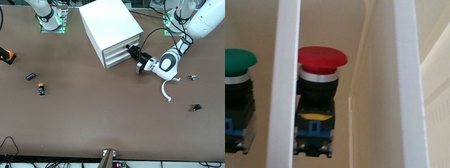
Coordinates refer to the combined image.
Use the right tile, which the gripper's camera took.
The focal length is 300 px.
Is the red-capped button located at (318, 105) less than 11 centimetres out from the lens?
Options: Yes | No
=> No
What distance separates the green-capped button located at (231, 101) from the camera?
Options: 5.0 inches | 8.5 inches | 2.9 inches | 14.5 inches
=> 8.5 inches
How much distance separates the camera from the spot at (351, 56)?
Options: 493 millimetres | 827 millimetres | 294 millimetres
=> 294 millimetres
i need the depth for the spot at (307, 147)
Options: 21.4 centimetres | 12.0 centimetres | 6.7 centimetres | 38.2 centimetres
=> 21.4 centimetres
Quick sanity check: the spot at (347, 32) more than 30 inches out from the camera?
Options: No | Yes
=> No
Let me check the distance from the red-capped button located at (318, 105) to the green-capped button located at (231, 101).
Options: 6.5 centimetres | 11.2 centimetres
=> 6.5 centimetres
